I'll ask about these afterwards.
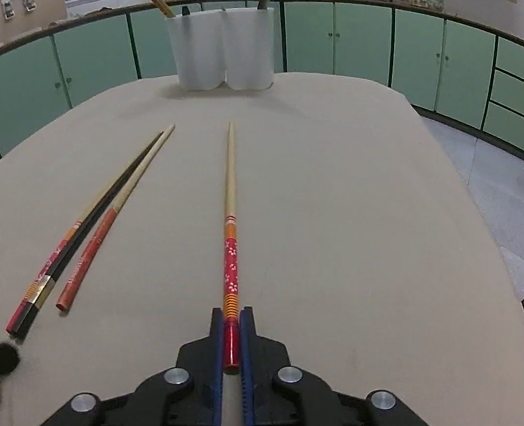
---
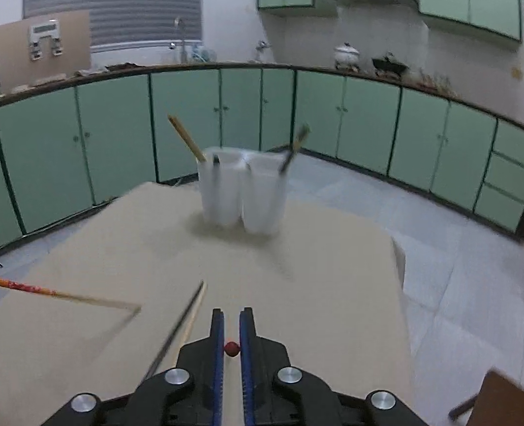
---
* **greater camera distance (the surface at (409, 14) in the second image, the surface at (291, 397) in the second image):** the surface at (409, 14) in the second image
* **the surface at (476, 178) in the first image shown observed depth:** 48.6 inches
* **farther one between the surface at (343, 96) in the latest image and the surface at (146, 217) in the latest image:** the surface at (343, 96) in the latest image
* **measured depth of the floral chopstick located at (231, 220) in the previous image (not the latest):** 7.0 inches
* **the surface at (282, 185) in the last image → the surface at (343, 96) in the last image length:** 81.2 inches
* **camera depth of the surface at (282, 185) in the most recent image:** 18.6 inches
